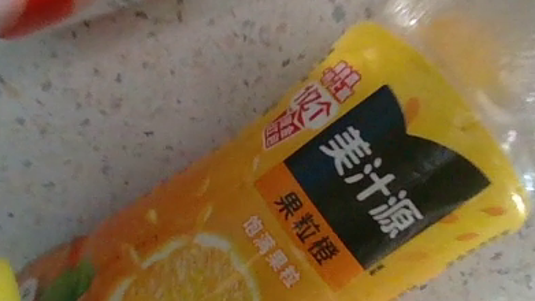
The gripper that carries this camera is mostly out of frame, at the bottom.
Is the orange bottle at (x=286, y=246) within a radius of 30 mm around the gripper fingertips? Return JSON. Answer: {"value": true}
